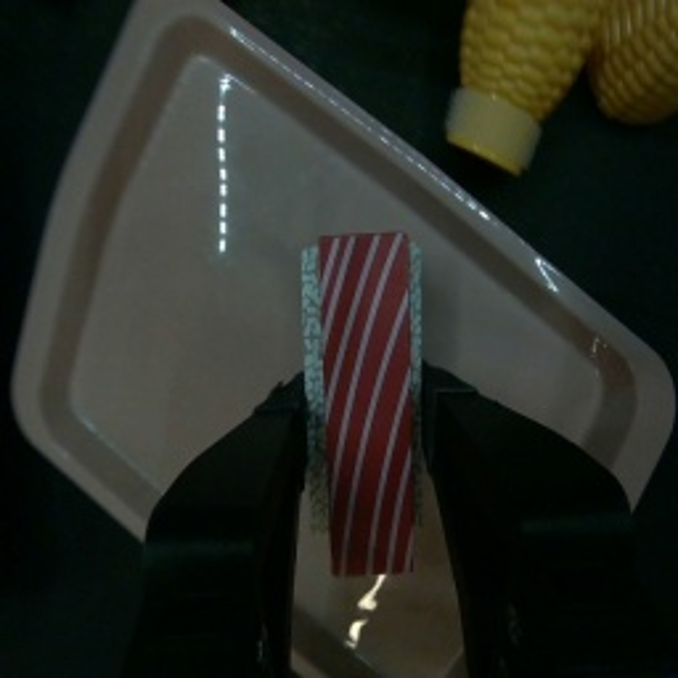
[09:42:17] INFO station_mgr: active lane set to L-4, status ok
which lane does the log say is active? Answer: the active lane is L-4.
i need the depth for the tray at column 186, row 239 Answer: 17 centimeters
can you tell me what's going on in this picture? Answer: a dark gripper is holding a red striped piece that looks like toy sushi over a pale tray, with yellow corn-like objects at the top right, in dim light.
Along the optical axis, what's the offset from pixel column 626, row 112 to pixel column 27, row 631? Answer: 8 centimeters
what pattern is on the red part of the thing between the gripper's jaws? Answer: thin whitish slanted stripes
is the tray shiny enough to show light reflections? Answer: yes, there are bright reflections on the tray.
